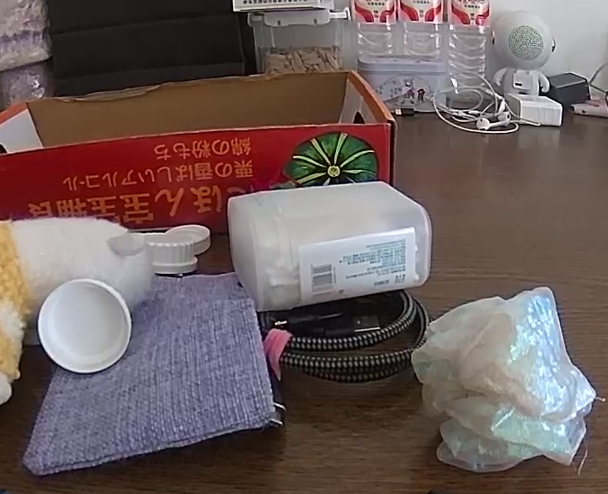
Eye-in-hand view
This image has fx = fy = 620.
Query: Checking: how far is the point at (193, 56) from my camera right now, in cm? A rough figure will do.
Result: 74 centimetres.
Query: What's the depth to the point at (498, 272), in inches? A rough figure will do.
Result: 14 inches.
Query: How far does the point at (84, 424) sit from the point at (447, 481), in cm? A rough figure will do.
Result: 14 centimetres.
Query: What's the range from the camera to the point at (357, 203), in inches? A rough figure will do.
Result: 11 inches.
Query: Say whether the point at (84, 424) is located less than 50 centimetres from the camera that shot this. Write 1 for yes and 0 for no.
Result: 1
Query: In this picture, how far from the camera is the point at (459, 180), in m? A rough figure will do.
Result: 0.50 metres.
